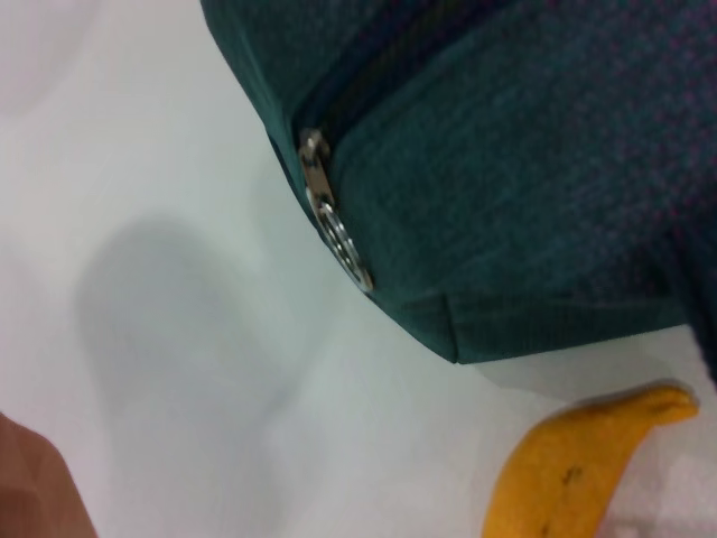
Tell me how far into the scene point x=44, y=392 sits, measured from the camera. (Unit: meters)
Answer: 0.355 meters from the camera.
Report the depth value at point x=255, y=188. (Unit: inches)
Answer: 13.9 inches or so.
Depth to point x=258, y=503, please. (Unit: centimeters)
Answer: 29.8 centimeters, roughly.
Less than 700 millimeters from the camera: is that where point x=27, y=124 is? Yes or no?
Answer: yes
